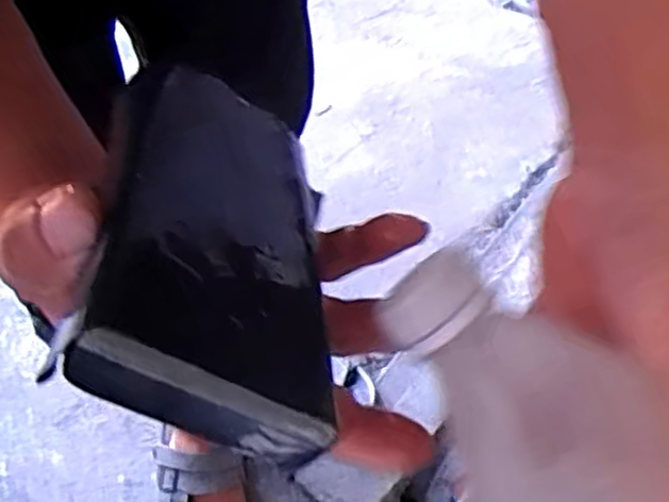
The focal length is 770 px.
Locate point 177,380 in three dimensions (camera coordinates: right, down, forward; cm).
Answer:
(-3.6, 2.9, 17.3)

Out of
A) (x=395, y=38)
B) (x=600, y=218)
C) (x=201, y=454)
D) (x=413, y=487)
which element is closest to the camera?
(x=600, y=218)

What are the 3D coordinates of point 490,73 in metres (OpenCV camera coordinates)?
(0.282, -0.320, 1.410)

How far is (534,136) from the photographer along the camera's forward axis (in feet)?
4.24

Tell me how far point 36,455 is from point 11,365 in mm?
158

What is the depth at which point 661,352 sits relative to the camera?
207 millimetres

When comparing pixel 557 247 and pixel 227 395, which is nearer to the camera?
pixel 227 395

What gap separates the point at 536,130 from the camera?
130.2 centimetres

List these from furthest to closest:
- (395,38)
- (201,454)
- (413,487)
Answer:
1. (395,38)
2. (413,487)
3. (201,454)

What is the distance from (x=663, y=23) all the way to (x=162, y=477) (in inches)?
29.82

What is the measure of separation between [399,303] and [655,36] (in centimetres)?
10.7

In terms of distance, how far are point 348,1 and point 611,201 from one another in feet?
4.80

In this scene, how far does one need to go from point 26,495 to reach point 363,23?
106.3cm

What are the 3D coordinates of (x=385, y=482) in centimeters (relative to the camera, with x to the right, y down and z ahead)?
(5.9, 27.0, 90.3)

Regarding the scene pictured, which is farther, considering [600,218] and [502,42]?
[502,42]

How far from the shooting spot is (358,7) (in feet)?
5.20

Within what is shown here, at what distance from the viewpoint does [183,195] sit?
0.717 feet

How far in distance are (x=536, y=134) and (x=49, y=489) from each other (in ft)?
3.01

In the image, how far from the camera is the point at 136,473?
3.061 ft

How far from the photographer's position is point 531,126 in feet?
4.31

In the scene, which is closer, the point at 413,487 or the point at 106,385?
the point at 106,385

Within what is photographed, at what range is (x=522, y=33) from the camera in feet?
4.89

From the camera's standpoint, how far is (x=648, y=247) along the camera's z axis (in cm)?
21.5
